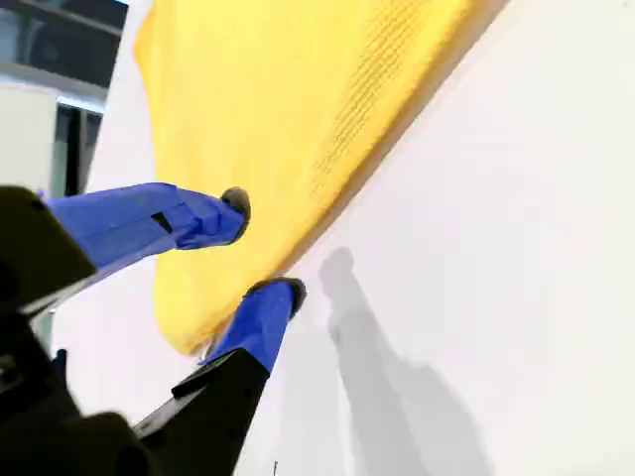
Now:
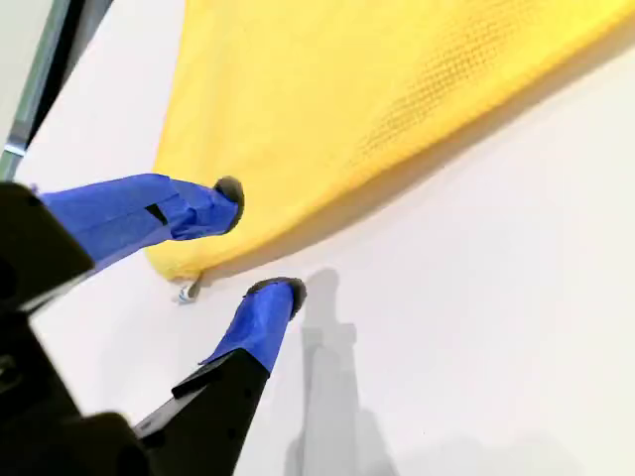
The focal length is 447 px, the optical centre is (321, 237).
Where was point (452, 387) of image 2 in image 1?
[451, 315]
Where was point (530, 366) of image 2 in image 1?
[509, 260]
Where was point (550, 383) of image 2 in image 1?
[532, 266]
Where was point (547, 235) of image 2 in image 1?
[481, 138]
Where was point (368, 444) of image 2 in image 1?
[397, 410]
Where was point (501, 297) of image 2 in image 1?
[463, 211]
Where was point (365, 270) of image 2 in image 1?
[345, 249]
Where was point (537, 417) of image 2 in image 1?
[533, 305]
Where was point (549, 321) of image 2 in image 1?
[510, 211]
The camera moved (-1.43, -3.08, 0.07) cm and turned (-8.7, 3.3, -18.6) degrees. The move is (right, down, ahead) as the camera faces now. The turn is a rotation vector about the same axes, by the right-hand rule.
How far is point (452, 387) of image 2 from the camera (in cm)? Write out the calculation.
Match in image 1: (451, 315)
Lens distortion: small
Without the rotation = (451, 315) rotated by (8.7, -3.3, 18.6) degrees = (402, 279)
Disparity in y = 279 - 387 = -108 px
Pixels from centre = 279 - 237 = 42 px
Depth = (focal length * move down - pixels from centre * move ahead) / disparity = (447 * (-3.08) - 42 * 0.07) / (-108) = (-1376.76 - 2.94) / (-108) = -1379.7 / (-108) = 12.8 cm
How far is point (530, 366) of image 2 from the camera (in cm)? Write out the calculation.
Match in image 1: (509, 260)
Lens distortion: small
Without the rotation = (509, 260) rotated by (8.7, -3.3, 18.6) degrees = (473, 247)
Disparity in y = 247 - 366 = -119 px
Pixels from centre = 247 - 237 = 10 px
Depth = (focal length * move down - pixels from centre * move ahead) / disparity = (447 * (-3.08) - 10 * 0.07) / (-119) = (-1376.76 - 0.7) / (-119) = -1377.46 / (-119) = 11.6 cm
